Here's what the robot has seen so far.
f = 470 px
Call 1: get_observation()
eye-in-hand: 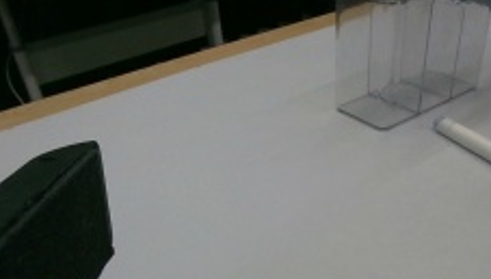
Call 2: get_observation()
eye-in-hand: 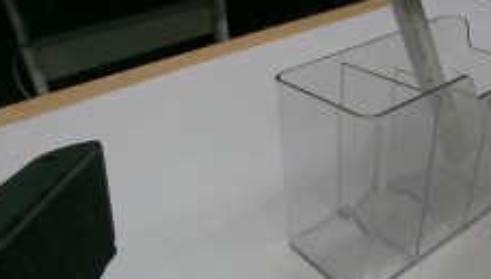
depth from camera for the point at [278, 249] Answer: about 0.266 m
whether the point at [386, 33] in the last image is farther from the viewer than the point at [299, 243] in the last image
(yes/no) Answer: yes
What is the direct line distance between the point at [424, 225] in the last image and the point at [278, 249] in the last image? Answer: about 0.083 m
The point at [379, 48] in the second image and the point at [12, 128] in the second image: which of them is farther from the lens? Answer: the point at [12, 128] in the second image
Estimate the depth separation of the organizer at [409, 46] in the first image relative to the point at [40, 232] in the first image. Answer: about 0.280 m
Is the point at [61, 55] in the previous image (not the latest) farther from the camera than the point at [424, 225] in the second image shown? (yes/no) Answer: yes
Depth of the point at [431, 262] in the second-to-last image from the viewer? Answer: about 0.246 m
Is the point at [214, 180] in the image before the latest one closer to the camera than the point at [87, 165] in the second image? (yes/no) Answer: no
